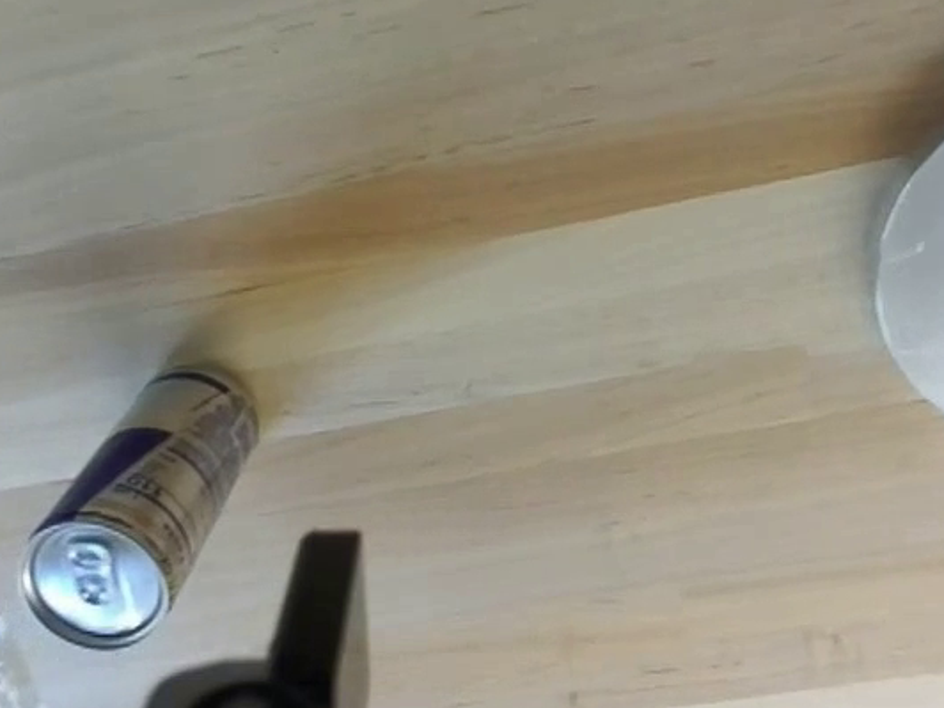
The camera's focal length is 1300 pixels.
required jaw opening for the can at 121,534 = 2.0 inches
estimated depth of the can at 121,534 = 16.8 inches
